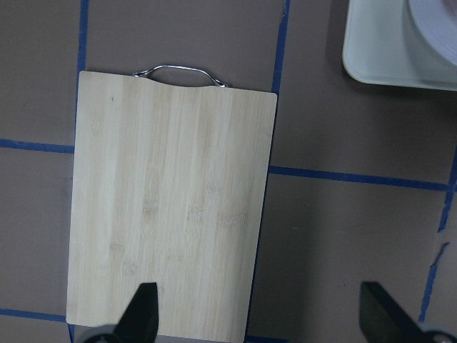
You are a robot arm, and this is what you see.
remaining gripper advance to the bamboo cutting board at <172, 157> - 0.259 m
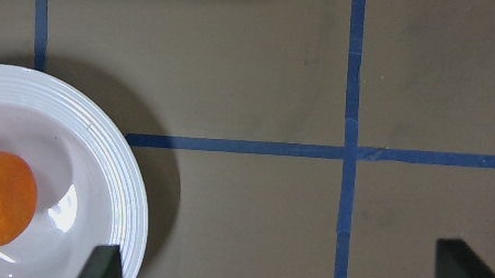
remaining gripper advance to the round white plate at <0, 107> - 0.229 m
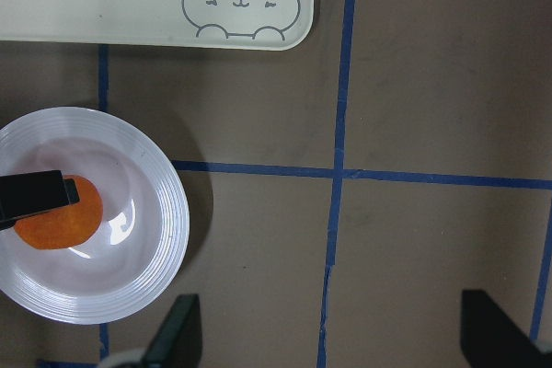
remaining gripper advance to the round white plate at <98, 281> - 0.281 m
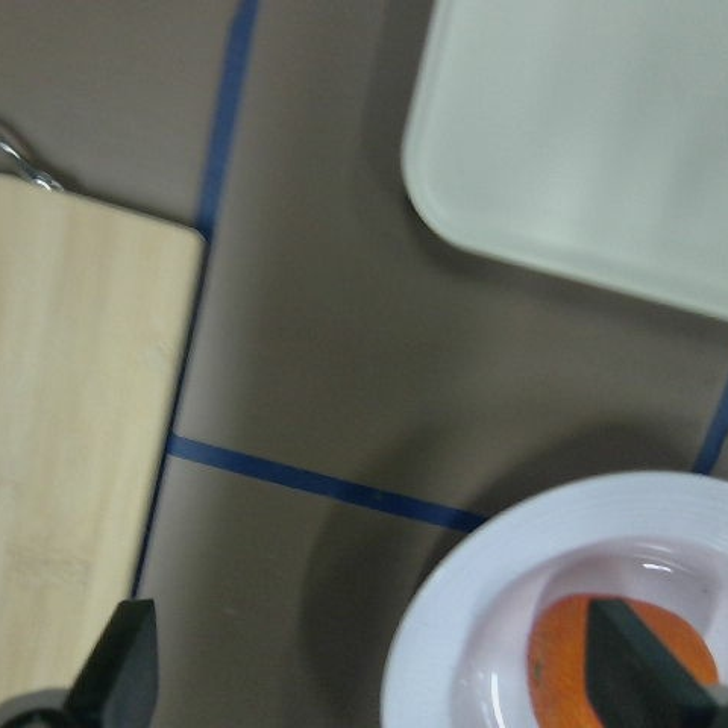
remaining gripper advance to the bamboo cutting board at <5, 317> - 0.185 m
